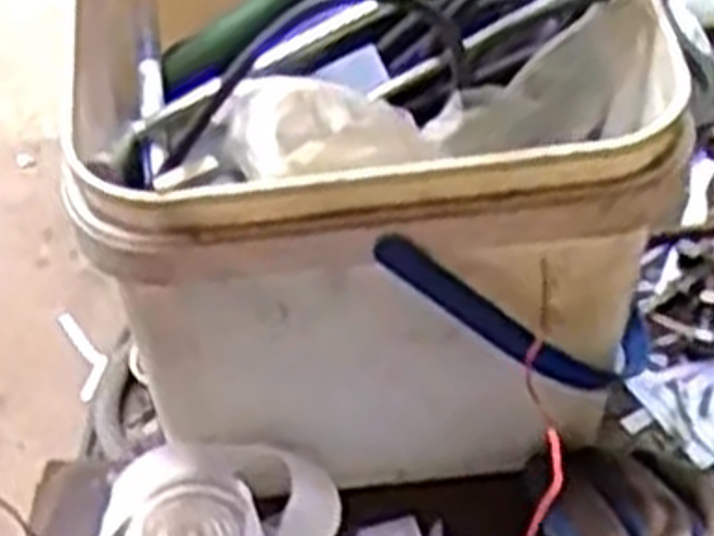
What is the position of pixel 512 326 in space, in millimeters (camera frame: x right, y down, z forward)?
(54, 20, 498)

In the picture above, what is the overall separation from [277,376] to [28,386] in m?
1.078

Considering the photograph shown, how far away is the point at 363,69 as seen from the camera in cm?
52.1

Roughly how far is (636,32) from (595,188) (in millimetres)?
72

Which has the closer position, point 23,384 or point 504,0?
point 504,0

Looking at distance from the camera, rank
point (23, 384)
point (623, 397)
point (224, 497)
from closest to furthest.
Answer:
point (224, 497) < point (623, 397) < point (23, 384)

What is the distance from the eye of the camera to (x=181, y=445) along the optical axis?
53.8cm

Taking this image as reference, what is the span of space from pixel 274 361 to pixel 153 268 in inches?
3.23

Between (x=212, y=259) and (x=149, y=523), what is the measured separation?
0.476ft

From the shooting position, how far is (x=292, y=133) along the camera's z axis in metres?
0.462

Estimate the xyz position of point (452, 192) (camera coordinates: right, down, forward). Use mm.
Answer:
(29, -23, 433)

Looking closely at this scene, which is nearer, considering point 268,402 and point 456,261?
point 456,261

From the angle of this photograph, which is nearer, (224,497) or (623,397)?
(224,497)

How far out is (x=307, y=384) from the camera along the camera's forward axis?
1.700 ft

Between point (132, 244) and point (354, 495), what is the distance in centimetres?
18.1

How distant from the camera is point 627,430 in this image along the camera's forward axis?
60.6 centimetres

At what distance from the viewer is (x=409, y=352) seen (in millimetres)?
504

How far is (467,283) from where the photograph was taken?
472 millimetres

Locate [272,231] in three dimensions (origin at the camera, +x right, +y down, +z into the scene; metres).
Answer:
(-0.026, -0.011, 0.433)

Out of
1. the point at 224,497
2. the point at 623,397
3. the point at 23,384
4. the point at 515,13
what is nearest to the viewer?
the point at 515,13

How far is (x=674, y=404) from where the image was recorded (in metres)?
0.611

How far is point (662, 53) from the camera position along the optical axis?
47.9 cm

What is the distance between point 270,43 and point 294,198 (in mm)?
99
